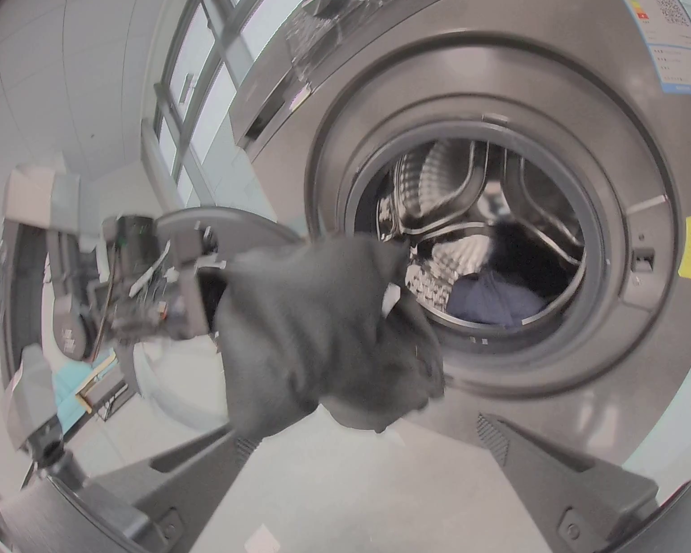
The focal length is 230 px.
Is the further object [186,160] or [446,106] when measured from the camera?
[186,160]

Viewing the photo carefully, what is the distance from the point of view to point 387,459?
18.70 inches

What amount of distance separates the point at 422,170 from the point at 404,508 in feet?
2.508

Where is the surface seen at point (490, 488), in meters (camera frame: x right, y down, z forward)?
(0.288, 0.428, 0.303)

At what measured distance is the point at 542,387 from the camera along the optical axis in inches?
8.83

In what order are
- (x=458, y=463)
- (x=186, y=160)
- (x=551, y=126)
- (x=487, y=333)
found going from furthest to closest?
(x=186, y=160) → (x=458, y=463) → (x=487, y=333) → (x=551, y=126)

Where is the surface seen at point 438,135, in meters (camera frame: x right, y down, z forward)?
(0.081, -0.129, 0.184)

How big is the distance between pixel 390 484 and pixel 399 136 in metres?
0.655

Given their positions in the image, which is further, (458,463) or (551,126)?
(458,463)

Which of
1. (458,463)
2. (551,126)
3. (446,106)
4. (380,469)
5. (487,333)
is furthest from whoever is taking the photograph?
(380,469)

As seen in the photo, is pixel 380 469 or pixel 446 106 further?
pixel 380 469

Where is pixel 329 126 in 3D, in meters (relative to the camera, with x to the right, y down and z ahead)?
(-0.022, -0.179, 0.255)

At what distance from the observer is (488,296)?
358 mm

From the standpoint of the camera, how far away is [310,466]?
1.770 ft

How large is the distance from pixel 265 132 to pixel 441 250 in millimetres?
466

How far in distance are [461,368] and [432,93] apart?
1.148 feet

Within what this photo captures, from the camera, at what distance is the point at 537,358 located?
21.6 centimetres

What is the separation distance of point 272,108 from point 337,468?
782 millimetres

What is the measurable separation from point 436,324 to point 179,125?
3202 millimetres

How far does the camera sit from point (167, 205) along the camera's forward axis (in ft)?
9.571

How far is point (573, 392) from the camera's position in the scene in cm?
18.8

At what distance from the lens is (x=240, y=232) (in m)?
0.324

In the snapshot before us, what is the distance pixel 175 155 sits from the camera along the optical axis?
7.906 feet
